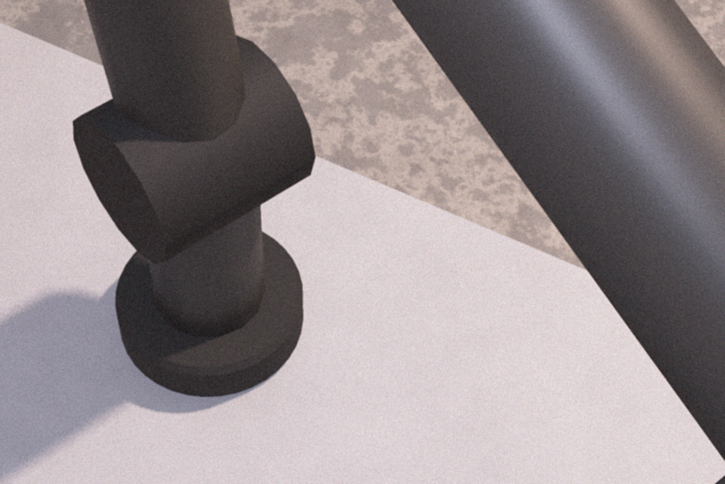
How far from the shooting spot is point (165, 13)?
2.158 feet

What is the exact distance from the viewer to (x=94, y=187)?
0.78 metres

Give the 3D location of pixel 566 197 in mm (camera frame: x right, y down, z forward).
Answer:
(61, -13, 409)

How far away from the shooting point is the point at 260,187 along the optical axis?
0.74 metres

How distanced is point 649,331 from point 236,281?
44.3 centimetres

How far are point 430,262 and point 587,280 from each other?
11.0cm

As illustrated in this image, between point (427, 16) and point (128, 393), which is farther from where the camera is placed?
point (128, 393)

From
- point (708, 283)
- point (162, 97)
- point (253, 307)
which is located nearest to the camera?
point (708, 283)

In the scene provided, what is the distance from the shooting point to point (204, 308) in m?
0.83

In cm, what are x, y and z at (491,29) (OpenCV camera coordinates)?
(3.8, -6.3, 40.4)

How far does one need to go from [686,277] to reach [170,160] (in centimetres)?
37.5

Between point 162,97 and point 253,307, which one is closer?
point 162,97

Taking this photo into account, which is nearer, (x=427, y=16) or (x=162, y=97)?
(x=427, y=16)

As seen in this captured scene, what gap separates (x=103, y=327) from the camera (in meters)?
0.90

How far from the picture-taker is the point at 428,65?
210.0cm

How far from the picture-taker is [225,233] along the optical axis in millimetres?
776

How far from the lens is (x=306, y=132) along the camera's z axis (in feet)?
2.45

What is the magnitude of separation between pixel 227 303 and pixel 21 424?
0.510ft

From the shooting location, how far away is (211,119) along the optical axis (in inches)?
27.94

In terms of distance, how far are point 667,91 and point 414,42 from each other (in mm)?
1755

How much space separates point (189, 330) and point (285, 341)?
0.06 m

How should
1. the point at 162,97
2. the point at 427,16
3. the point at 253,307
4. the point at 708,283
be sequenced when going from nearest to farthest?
the point at 708,283 → the point at 427,16 → the point at 162,97 → the point at 253,307

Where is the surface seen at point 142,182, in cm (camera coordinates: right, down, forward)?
(-11.4, -3.1, 70.0)
